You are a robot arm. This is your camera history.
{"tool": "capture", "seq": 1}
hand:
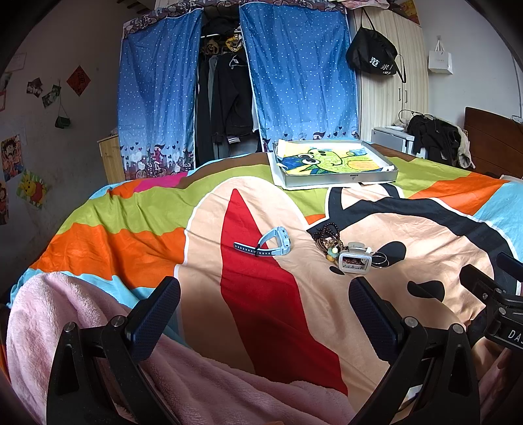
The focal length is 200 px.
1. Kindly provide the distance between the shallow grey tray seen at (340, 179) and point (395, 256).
23.3 centimetres.
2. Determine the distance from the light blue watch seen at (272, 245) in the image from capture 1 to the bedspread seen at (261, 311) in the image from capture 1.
18.1 centimetres.
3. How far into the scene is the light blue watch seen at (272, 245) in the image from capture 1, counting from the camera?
40.5 centimetres.
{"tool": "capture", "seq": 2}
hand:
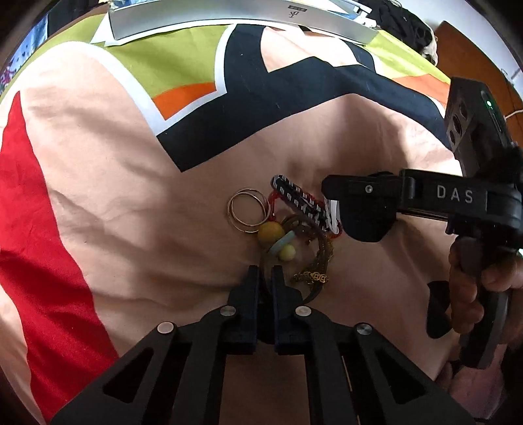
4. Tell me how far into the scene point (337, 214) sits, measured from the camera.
14.6 centimetres.
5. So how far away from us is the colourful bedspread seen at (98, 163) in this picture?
9.9 centimetres.
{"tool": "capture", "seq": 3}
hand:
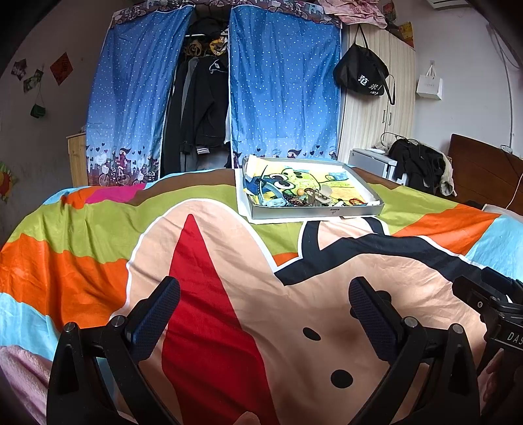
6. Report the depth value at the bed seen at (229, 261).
34.7 centimetres.
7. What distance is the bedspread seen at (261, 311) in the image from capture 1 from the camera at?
23.7 centimetres.
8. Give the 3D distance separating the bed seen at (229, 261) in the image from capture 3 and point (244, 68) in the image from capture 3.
104.8 centimetres.
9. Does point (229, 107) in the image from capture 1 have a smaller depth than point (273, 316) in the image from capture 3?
No.
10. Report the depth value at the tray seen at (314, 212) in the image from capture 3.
42.3 centimetres.
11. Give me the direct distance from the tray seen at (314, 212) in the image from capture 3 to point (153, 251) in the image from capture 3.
33.2 centimetres.
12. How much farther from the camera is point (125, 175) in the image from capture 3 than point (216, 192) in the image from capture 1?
52.8 centimetres.
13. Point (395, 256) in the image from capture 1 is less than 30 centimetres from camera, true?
No.
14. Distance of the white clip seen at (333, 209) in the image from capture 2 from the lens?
14.4 centimetres.
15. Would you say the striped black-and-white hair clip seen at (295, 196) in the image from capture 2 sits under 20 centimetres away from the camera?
Yes.
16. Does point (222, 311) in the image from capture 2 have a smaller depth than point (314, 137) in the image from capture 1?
Yes.
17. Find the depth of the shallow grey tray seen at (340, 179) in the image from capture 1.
47.5 centimetres.
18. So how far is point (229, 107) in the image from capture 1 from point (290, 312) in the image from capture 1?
117.4 centimetres.
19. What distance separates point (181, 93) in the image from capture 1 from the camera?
96.1 centimetres.
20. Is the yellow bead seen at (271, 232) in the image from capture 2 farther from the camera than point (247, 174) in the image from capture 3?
No.
